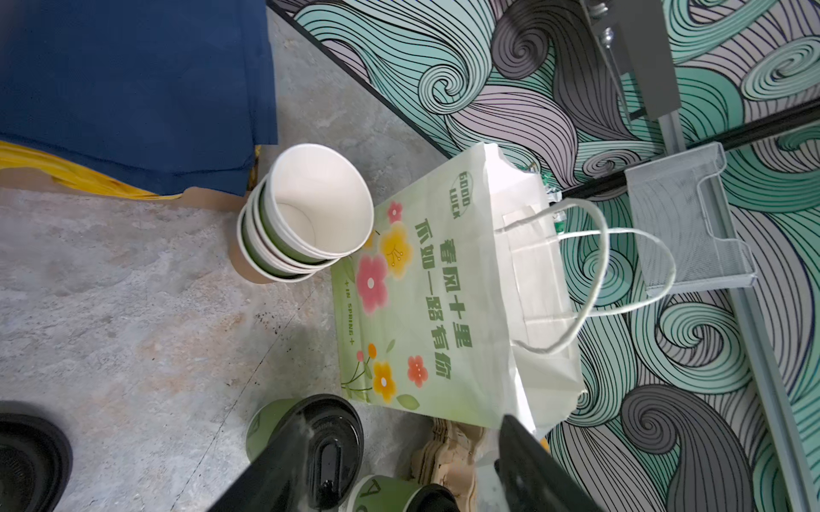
Operator: Guess how far the black lid at x=329, y=414 is from the lens. Use cm.
Robot: 24.6 cm.
Operator: Determine the left-right offset of the black lid at x=329, y=414 from the fingertips. Use cm.
Robot: 6.2 cm left.
